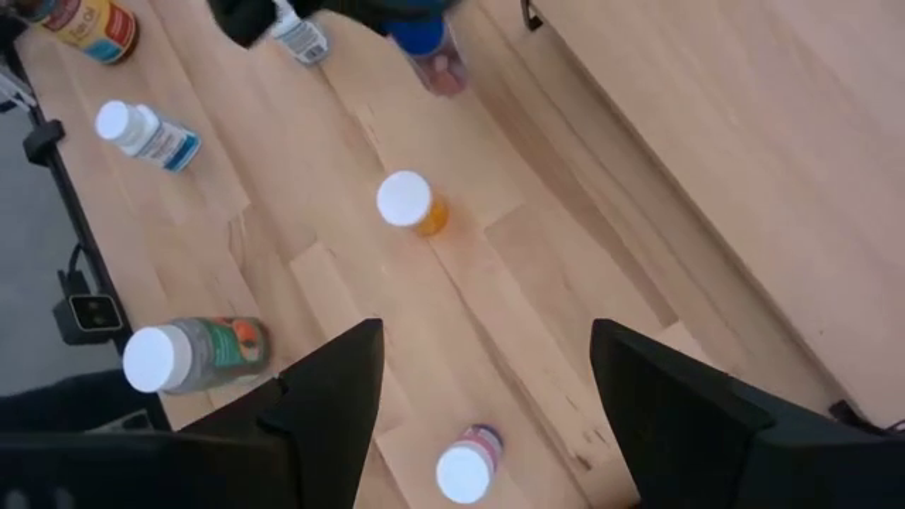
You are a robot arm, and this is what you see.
Given the gripper's current pointing direction, how far ahead of the fingertips is the white cap near column 159, row 348?
Options: 47mm | 97mm | 203mm
=> 203mm
On the wrist camera, does the arm need to shift up or down to be pointed dead at the blue-capped bottle near column 426, row 40?
Options: down | up
=> up
Does the end effector have to travel left to line up with the white cap near column 159, row 348?
Options: No | Yes
=> Yes
Relative to my gripper, is the blue-capped bottle near column 426, row 40 on the left or the right?
Options: left | right
=> left
Compute the depth of the blue-capped bottle near column 426, row 40 in camera coordinates.
Options: 308mm | 87mm | 164mm | 579mm
=> 308mm
What's the end-effector-frame vertical offset between the gripper's line and the white cap near column 159, row 348?
Options: 130mm down | 130mm up
=> 130mm down
